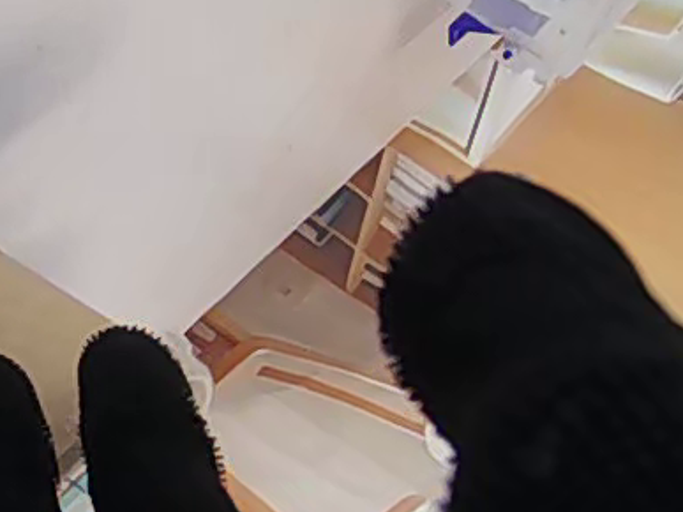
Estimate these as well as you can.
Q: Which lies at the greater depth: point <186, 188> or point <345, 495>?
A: Point <345, 495>.
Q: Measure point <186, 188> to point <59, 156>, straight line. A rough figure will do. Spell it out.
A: Nine centimetres.
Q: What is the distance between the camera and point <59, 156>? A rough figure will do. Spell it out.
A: Twenty-two centimetres.
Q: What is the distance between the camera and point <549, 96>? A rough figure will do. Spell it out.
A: Seventy-four centimetres.
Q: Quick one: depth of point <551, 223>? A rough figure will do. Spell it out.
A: Eight centimetres.
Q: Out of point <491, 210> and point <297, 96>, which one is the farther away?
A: Point <297, 96>.
